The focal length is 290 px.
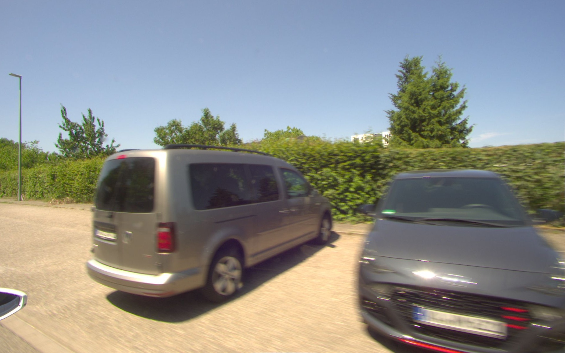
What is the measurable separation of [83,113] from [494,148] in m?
25.3

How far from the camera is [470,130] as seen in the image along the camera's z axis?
2213 cm

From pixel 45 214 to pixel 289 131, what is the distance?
29.0 metres

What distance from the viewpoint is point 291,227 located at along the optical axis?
4.79 meters

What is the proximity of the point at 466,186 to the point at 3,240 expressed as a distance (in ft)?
33.5

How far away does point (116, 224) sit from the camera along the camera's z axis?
10.3 ft

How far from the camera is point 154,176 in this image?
2.93 meters

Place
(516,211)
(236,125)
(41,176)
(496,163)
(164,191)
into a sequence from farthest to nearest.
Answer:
(41,176), (236,125), (496,163), (516,211), (164,191)

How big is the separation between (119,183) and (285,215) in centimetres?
240

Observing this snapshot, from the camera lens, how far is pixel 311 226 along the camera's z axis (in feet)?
17.9

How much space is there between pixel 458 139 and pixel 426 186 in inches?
872

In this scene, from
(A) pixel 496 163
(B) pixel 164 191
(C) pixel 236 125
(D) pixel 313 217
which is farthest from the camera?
(C) pixel 236 125

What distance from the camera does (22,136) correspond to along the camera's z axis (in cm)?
2013

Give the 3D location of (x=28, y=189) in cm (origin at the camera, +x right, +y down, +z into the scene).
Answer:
(-1921, 56, 2180)

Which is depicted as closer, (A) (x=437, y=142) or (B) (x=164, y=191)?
(B) (x=164, y=191)

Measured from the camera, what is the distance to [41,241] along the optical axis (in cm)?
712

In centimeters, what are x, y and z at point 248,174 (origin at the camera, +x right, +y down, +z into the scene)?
(-47, -9, 401)

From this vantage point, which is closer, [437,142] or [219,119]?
[219,119]

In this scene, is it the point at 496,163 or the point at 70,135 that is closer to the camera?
the point at 496,163

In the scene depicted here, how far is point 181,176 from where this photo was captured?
122 inches

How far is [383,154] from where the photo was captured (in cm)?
821

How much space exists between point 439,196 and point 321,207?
2.14 metres

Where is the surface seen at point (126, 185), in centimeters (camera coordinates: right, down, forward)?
(-168, 3, 309)
